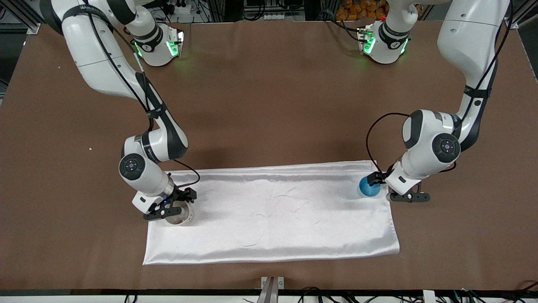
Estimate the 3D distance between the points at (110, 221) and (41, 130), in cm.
52.9
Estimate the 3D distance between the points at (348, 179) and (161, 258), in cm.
74.2
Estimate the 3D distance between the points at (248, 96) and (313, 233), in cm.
62.8
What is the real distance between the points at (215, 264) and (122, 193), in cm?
46.3
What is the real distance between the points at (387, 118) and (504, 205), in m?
0.524
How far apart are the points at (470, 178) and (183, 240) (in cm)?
111.5
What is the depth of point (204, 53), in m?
1.294
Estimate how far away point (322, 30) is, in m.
1.323
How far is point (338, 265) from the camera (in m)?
0.967
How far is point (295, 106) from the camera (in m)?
1.188
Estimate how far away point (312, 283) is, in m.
0.950
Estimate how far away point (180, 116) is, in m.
1.192
